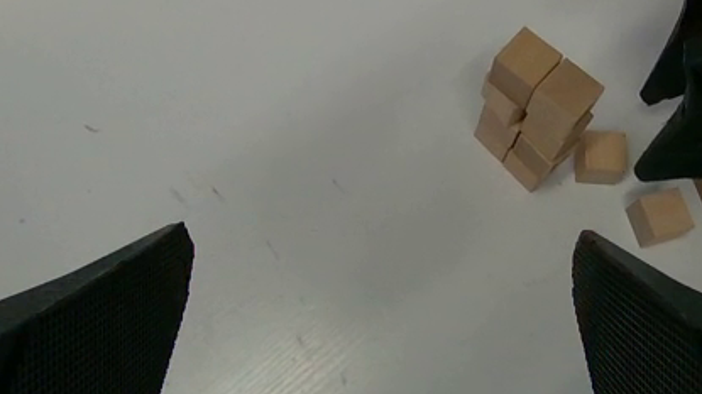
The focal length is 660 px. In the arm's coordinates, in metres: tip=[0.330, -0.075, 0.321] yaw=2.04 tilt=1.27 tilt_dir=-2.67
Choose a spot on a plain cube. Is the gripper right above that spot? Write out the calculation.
Plain cube: at (603, 149)
Spot straight below the gripper: (393, 365)
Offset right in the image: about 0.145 m
Offset up in the image: about 0.146 m
Image right, in the arm's axes = (cos(yaw), sin(yaw)) = (cos(2.04), sin(2.04)) = (-0.452, 0.892)
Image up, in the arm's axes = (-sin(yaw), cos(yaw)) = (-0.892, -0.452)
Move = offset right * image right + offset up * image up = 0.145 * (-0.452, 0.892) + 0.146 * (-0.892, -0.452) = (-0.196, 0.063) m
New position = tip + move = (0.330, -0.075) + (-0.196, 0.063) = (0.134, -0.012) m
Length of the move = sqrt((-0.196)^2 + 0.063^2) = 0.206 m
Lined up (within 0.02 m)? 0.206 >= 0.02, so no
